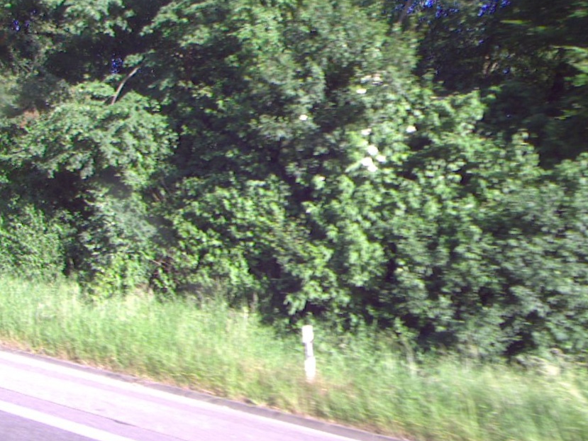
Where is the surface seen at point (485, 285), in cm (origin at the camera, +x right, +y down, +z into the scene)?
(310, 102, 1129)

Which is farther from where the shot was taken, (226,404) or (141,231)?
(141,231)

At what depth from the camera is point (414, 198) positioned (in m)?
12.2

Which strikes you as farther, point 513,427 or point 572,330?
point 572,330

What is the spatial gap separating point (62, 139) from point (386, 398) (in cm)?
1022

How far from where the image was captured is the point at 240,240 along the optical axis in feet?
47.8

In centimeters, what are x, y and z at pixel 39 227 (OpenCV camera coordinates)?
(-630, 19, 1737)

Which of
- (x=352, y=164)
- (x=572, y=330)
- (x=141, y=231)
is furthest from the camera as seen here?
(x=141, y=231)

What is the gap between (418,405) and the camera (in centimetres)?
838

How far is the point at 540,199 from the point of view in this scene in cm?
1060

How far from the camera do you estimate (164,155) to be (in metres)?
16.1

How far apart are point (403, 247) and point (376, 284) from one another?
97cm

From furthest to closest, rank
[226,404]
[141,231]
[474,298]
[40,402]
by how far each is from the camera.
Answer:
[141,231]
[474,298]
[226,404]
[40,402]

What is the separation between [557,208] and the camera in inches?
421

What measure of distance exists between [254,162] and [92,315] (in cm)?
447

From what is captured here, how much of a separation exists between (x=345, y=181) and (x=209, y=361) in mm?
4480

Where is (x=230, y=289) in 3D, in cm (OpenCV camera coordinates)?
(-129, 134, 1397)

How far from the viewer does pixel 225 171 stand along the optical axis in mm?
15163

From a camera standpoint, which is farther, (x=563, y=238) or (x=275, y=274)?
(x=275, y=274)

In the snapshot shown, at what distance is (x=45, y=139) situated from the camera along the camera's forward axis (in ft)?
53.1

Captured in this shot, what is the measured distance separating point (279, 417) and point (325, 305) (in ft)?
13.3

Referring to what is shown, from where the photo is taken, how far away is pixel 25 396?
26.0 feet

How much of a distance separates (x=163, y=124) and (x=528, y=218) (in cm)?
850
